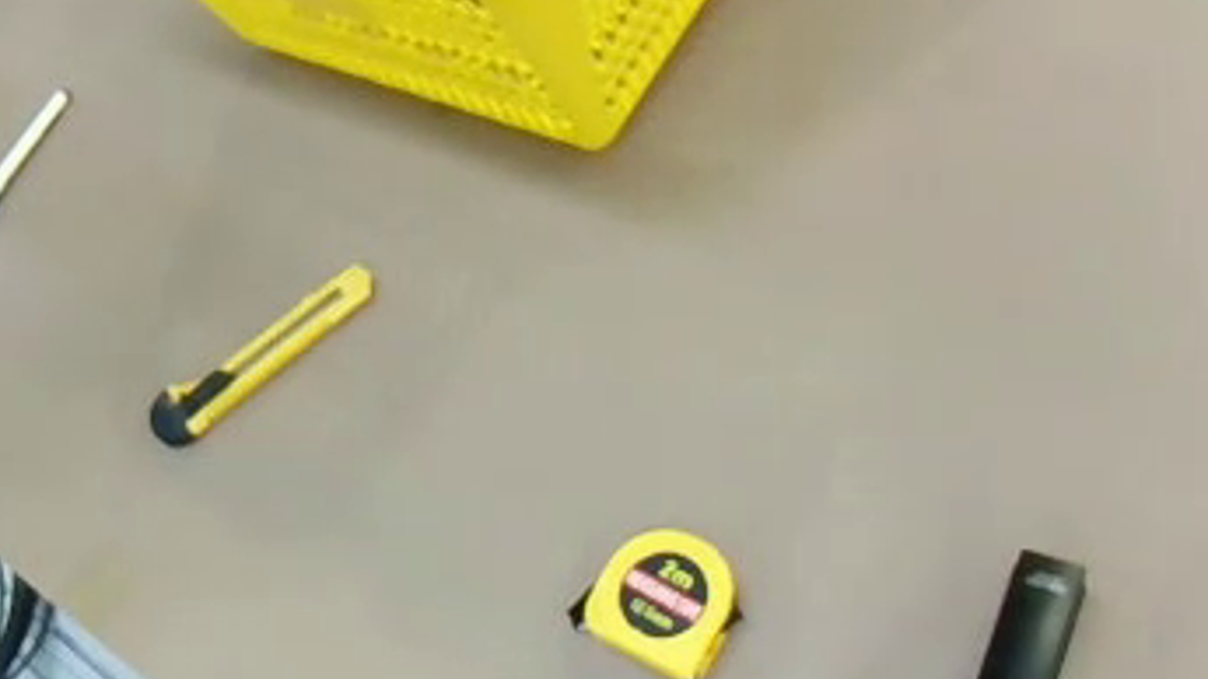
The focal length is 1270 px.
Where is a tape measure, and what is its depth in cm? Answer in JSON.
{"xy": [660, 603], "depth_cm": 53.5}
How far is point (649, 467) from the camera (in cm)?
58.5
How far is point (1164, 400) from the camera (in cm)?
51.4
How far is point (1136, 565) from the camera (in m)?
0.494
